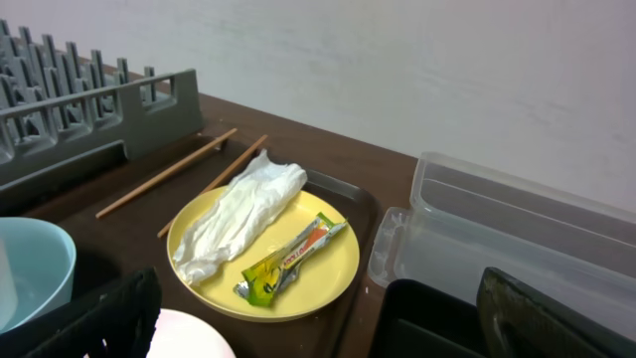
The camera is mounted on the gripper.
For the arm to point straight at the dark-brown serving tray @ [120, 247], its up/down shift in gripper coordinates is 11.2 cm down.
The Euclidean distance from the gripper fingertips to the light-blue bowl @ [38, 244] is 26.2 cm.
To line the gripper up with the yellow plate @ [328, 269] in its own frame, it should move 1.2 cm right and 14.3 cm down.
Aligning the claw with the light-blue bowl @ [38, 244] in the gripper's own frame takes 21.4 cm left and 7.8 cm down.
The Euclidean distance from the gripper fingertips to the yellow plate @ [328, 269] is 22.9 cm.
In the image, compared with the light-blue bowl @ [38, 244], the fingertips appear lower.
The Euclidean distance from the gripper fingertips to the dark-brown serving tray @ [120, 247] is 27.4 cm.
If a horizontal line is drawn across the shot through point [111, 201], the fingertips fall below it.
